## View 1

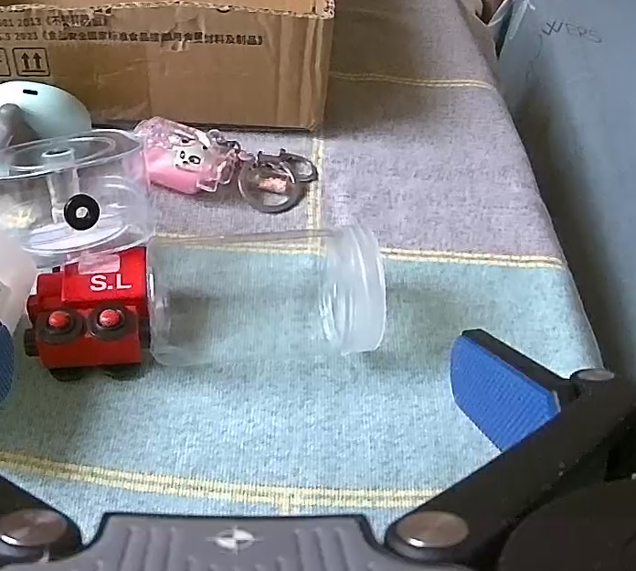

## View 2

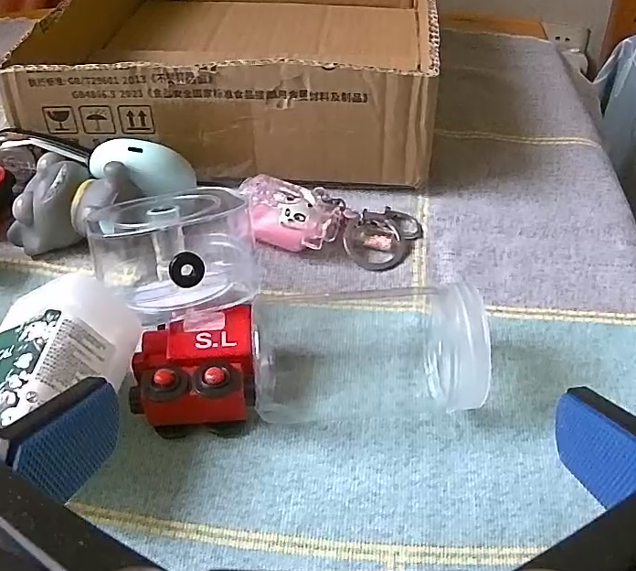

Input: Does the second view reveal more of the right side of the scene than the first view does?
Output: No.
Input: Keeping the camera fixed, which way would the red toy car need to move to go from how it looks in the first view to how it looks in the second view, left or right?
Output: Right.
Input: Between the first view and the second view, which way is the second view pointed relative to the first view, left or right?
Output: Left.
